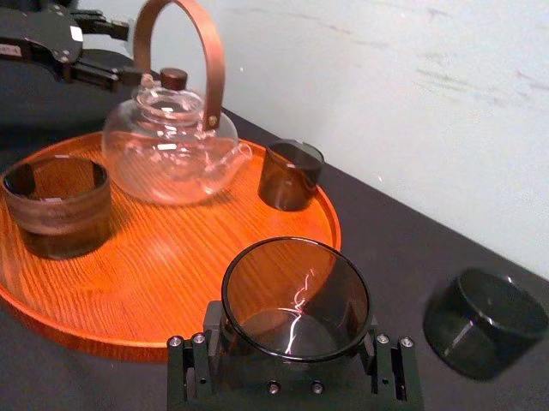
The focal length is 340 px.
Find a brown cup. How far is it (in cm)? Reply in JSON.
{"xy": [45, 205], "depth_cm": 23.0}
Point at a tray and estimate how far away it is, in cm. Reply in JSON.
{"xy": [113, 301], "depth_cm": 24.6}
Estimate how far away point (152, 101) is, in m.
0.325
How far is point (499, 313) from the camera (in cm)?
28.2
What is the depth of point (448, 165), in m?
0.423
